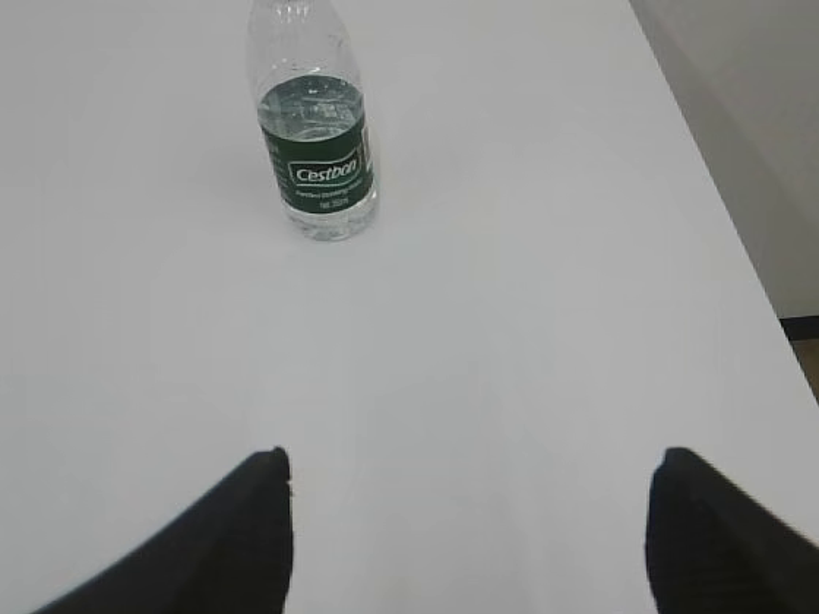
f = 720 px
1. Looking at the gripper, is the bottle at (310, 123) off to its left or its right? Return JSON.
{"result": "left"}
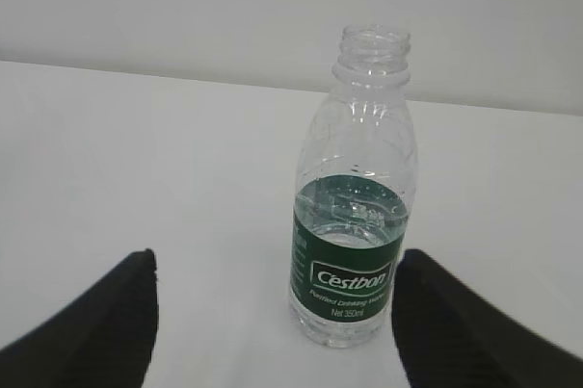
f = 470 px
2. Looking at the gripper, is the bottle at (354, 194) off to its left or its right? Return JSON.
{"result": "right"}
